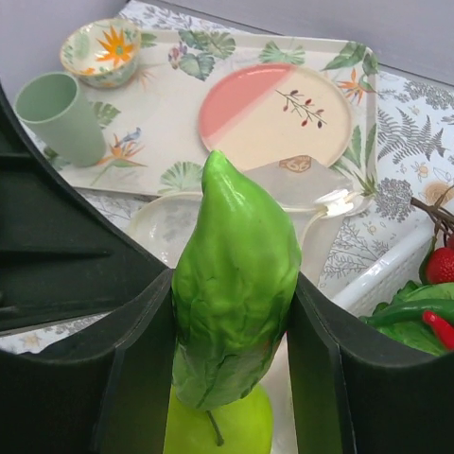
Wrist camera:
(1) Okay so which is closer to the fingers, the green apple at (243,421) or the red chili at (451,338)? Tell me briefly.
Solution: The green apple — that one's closer.
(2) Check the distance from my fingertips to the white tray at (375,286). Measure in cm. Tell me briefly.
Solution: 20.9 centimeters, roughly.
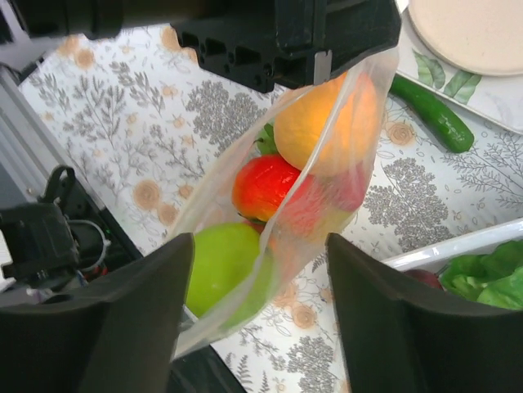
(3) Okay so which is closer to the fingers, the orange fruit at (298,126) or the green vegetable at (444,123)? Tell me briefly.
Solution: The orange fruit — that one's closer.
